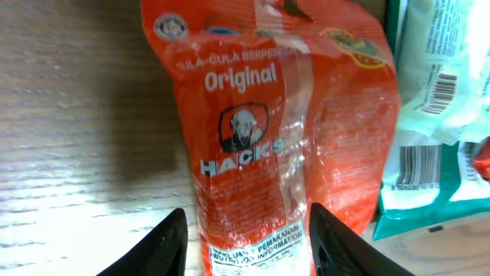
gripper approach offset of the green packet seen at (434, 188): 2.9 inches
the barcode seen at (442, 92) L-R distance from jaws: right: 4.4 inches
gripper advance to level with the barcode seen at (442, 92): 2.5 inches
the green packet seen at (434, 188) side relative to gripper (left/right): right
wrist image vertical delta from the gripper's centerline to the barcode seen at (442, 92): up: 1.5 inches
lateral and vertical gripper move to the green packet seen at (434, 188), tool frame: right: 5.4 inches, down: 1.4 inches
